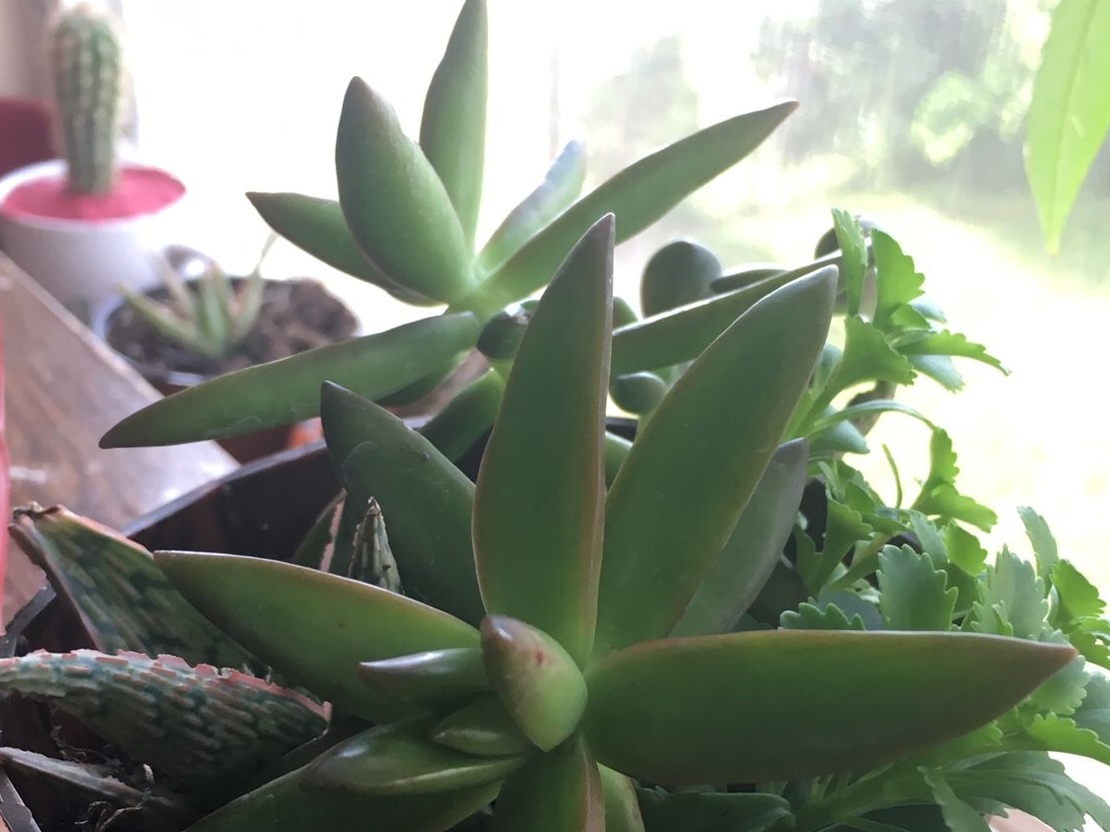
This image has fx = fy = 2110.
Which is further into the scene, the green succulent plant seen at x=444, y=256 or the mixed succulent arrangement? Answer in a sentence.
The green succulent plant is further.

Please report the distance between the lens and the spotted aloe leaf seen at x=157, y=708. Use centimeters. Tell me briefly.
Estimated at 29.3 cm.

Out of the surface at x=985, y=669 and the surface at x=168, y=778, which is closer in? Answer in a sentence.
The surface at x=985, y=669 is the nearer one.

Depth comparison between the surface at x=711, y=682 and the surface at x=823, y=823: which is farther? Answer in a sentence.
The surface at x=823, y=823 is deeper.

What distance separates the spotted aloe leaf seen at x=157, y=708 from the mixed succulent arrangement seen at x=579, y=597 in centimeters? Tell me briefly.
Roughly 6.4 cm.

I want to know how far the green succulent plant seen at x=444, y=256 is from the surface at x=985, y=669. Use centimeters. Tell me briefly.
About 13.4 cm apart.

